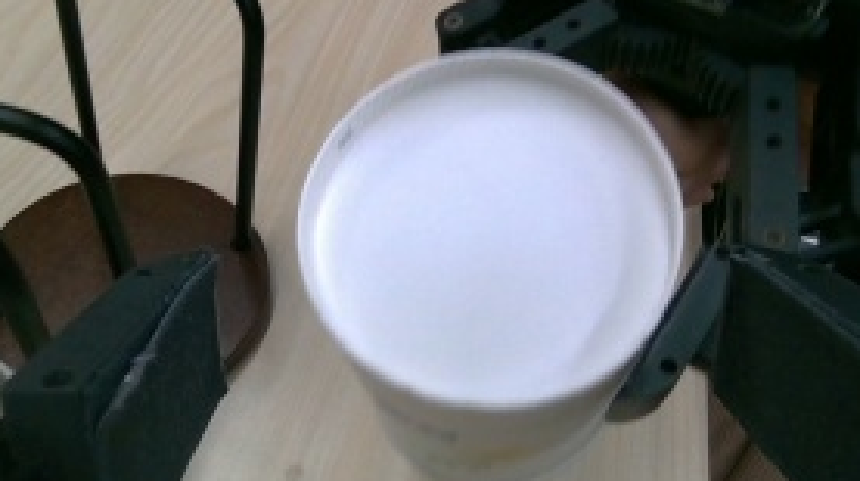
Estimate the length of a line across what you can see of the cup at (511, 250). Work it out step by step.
Physical size: about 5.1 cm
Edges: (341, 348), (667, 161)
Apparent size = sqrt((667 - 341)^2 + (348 - 161)^2) = 376 px
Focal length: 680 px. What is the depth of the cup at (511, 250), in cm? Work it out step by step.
Depth = focal length * physical size / apparent size = 680 * 5.1 / 376 = 9.2 cm
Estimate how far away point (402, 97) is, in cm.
10.4
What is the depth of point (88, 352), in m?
0.07
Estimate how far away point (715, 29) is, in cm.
16.2
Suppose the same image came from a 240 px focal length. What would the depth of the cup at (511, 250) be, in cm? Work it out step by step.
Depth = focal length * physical size / apparent size = 240 * 5.1 / 376 = 3.3 cm
